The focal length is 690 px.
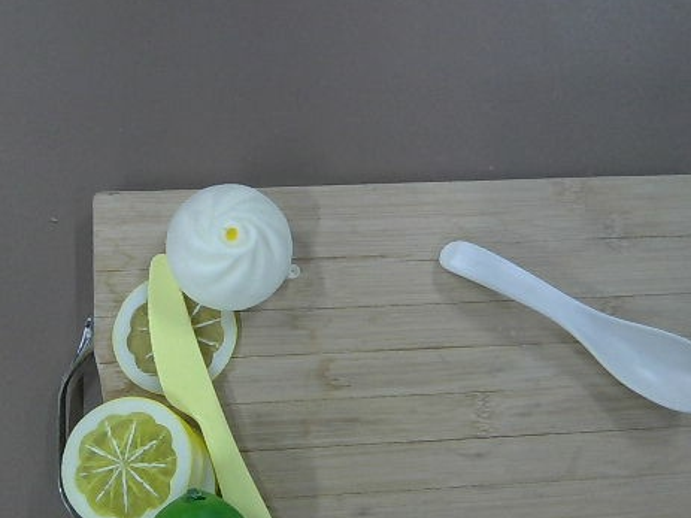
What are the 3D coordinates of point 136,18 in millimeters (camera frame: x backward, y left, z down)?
(-380, 115, -132)

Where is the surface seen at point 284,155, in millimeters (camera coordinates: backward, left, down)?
(-375, 33, -55)

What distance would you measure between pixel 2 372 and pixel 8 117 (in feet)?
0.44

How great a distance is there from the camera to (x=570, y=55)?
0.40 meters

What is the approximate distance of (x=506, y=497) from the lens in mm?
340

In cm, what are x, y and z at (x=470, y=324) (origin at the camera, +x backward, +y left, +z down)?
(-35.4, -6.3, 3.3)

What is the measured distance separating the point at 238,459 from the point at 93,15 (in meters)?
0.25

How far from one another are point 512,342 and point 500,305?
0.02m

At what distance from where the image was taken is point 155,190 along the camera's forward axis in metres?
0.36

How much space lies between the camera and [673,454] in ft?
1.16

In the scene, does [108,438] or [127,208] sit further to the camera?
[127,208]

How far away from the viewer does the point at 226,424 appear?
321 mm

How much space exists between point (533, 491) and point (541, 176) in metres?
0.17

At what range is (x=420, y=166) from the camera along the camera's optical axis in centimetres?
38.2

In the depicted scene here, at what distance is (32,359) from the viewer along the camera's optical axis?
339 millimetres

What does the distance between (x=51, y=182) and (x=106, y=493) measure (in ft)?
0.53

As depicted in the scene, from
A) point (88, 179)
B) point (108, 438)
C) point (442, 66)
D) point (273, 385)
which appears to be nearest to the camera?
point (108, 438)

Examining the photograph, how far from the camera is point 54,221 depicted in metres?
0.35

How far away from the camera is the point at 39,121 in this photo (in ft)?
1.19

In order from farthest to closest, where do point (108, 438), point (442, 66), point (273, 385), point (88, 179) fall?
1. point (442, 66)
2. point (88, 179)
3. point (273, 385)
4. point (108, 438)

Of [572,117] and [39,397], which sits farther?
[572,117]

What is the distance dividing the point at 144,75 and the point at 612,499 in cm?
32.7

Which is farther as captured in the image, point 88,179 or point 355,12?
point 355,12
